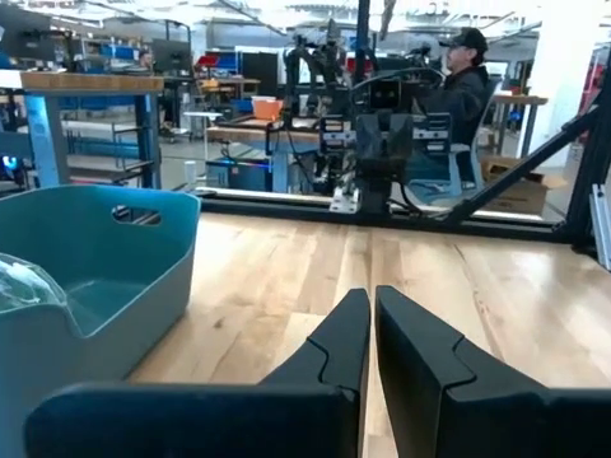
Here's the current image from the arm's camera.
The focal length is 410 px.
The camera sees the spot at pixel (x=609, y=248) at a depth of 61.7 centimetres.
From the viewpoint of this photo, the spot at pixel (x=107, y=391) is 3.7 centimetres away.
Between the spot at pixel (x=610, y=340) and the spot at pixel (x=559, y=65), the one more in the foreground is the spot at pixel (x=610, y=340).
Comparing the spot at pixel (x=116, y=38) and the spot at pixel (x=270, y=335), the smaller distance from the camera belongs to the spot at pixel (x=270, y=335).
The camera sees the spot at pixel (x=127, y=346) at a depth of 34.0 centimetres.
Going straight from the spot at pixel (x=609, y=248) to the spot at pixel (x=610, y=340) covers 25.7 centimetres.
